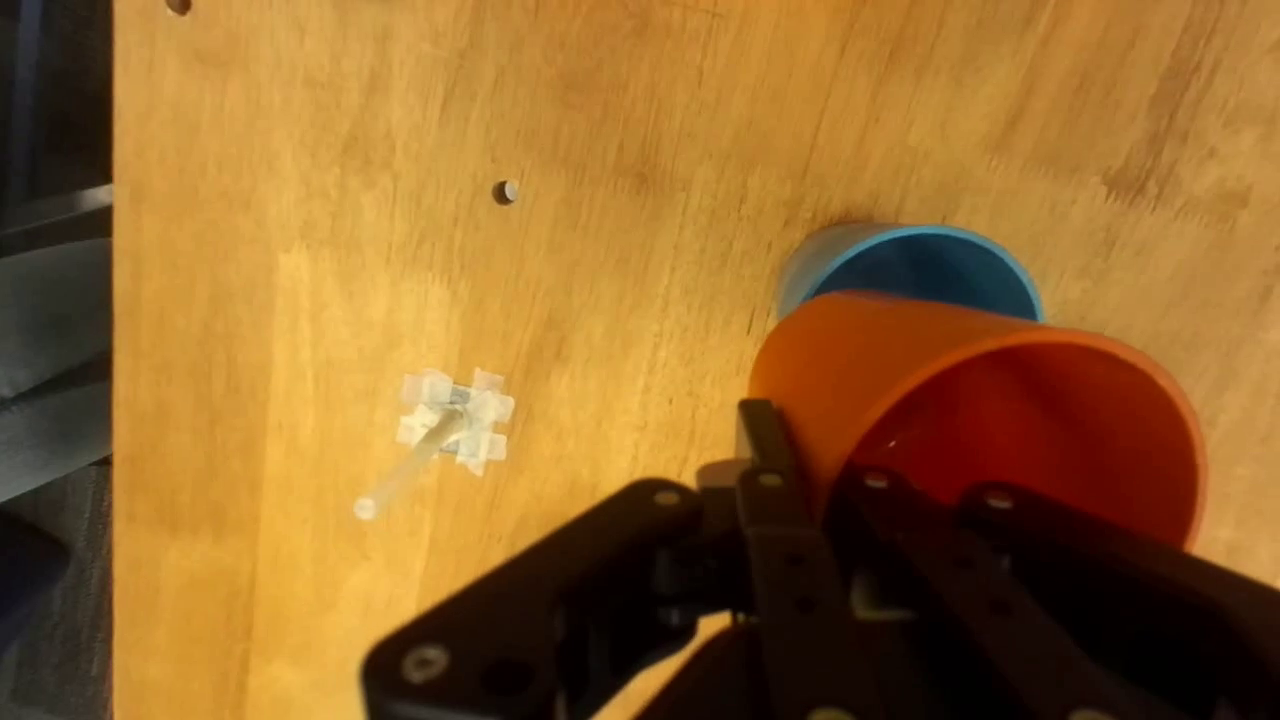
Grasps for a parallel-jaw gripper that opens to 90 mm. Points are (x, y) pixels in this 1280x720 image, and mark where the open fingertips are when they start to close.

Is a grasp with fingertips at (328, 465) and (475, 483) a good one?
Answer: Yes

